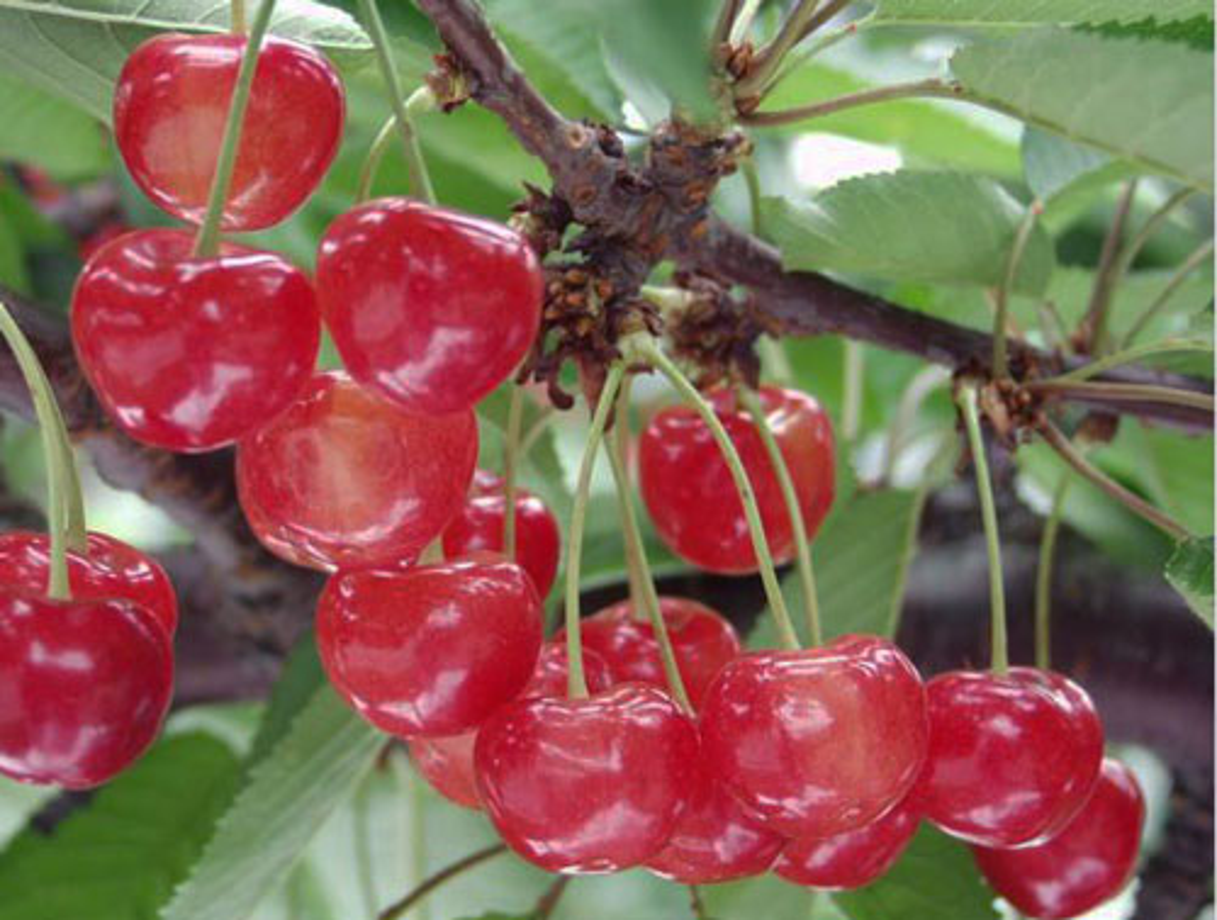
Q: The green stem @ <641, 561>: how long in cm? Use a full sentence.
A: Based on the photo, the length of the green stem @ <641, 561> is estimated at 3.6 cm.
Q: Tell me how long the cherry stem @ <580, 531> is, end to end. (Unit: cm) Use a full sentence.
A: The longest measurement of the cherry stem @ <580, 531> is around 3.2 cm.
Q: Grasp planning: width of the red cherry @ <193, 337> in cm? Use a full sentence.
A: The red cherry @ <193, 337> has a width of 2.2 cm.
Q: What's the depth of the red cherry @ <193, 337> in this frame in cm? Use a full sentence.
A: As far as I can tell, the red cherry @ <193, 337> is 22.2 cm from the camera.
